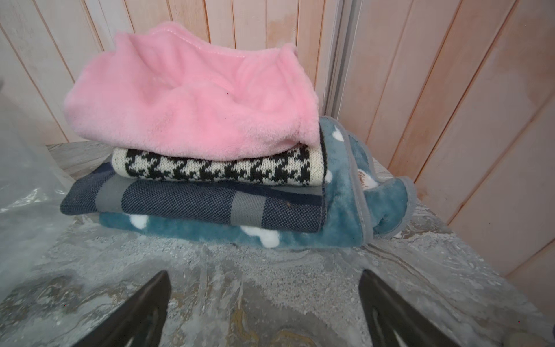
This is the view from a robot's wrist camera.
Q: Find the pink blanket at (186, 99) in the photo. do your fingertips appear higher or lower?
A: Lower.
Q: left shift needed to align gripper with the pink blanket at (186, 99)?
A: Yes.
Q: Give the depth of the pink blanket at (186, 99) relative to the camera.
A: 7.8 inches.
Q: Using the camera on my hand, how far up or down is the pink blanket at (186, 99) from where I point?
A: 2.4 inches up.
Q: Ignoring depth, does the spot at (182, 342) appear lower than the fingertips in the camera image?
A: Yes.
